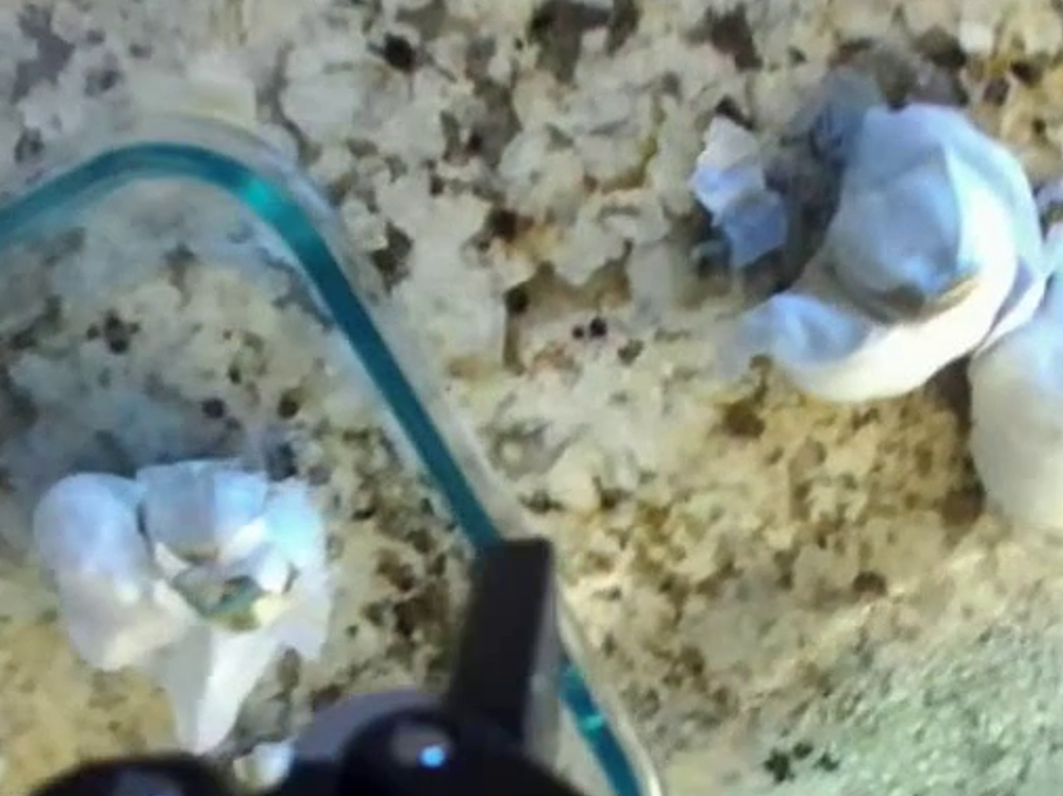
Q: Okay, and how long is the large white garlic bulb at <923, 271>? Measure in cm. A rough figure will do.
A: 6 centimeters
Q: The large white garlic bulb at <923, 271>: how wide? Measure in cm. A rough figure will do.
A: 4 centimeters
